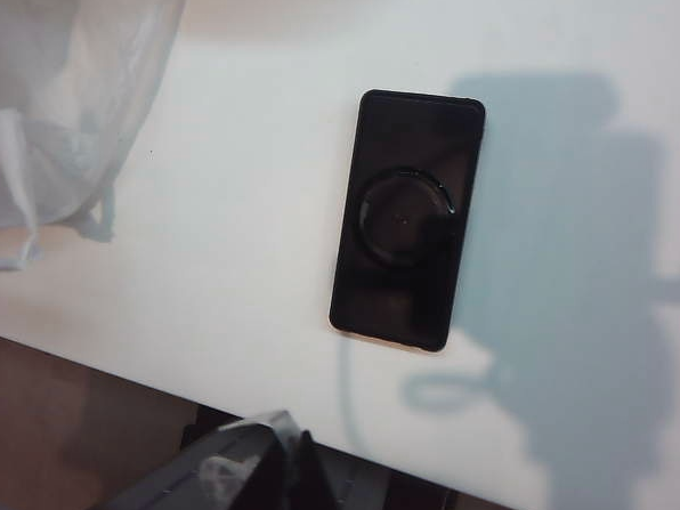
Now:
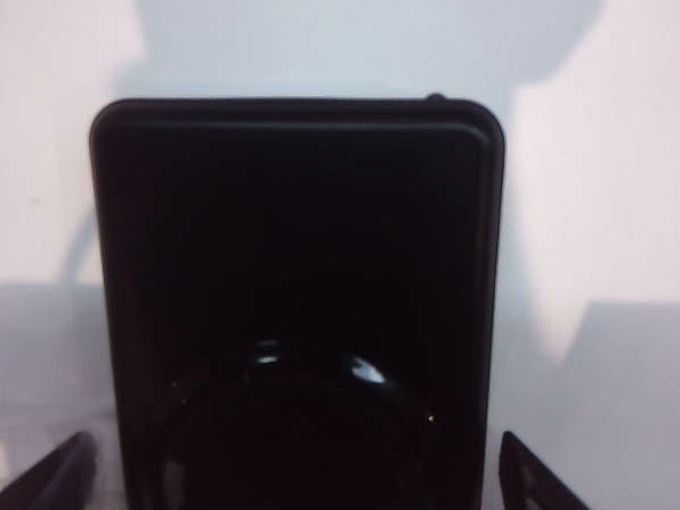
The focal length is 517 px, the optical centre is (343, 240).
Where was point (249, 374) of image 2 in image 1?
[397, 175]
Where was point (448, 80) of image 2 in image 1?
[477, 96]
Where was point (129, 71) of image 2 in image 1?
[374, 82]
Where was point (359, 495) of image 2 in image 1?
[424, 223]
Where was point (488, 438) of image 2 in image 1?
[474, 227]
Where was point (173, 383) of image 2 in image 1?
[372, 178]
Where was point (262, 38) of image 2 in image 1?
[419, 77]
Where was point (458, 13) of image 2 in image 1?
[483, 75]
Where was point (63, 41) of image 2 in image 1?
[355, 71]
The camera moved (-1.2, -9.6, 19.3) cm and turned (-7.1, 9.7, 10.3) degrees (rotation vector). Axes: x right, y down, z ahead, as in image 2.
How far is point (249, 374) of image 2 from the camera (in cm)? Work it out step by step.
Same point in image 1: (397, 175)
Lens distortion: small
Corrected for the turn = (397, 175) rotated by (7.1, -9.7, -10.3) degrees = (291, 108)
Parallax in y = 108 - 374 = -266 px
Pixels from centre = 108 - 240 = -132 px
Depth = (focal length * move down - pixels from centre * move ahead) / parallax = (517 * (-9.6) - (-132) * 19.3) / (-266) = (-4963.2 - (-2547.6)) / (-266) = -2415.6 / (-266) = 9.1 cm
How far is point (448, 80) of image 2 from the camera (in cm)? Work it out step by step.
Same point in image 1: (477, 96)
Lens distortion: small
Corrected for the turn = (477, 96) rotated by (7.1, -9.7, -10.3) degrees = (357, 14)
Parallax in x = 357 - 448 = -91 px
Pixels from centre = 357 - 343 = 14 px
Depth = (focal length * move right - pixels from centre * move ahead) / parallax = (517 * (-1.2) - 14 * 19.3) / (-91) = (-620.4 - 270.2) / (-91) = -890.6 / (-91) = 9.8 cm
